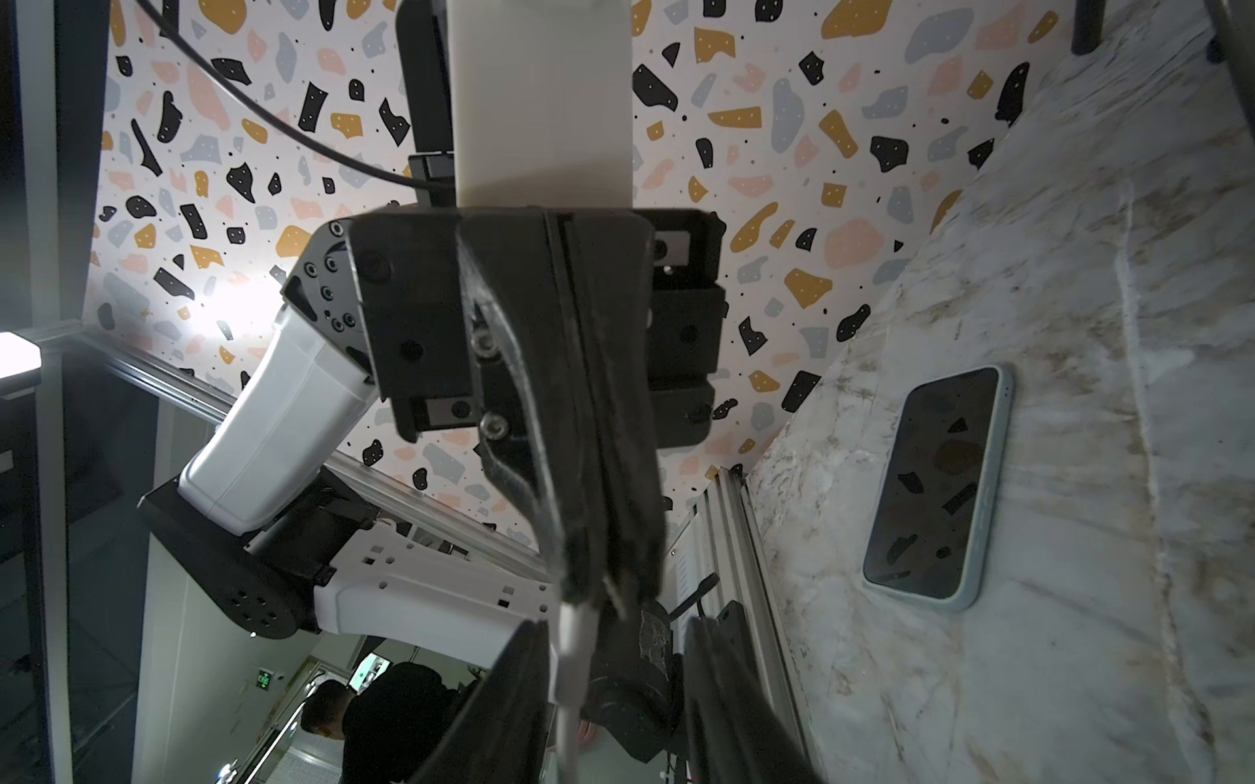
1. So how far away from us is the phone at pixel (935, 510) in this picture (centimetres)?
approximately 27.5 centimetres
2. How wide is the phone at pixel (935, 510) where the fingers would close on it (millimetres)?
approximately 70 millimetres
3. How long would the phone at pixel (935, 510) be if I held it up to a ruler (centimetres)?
approximately 14.7 centimetres
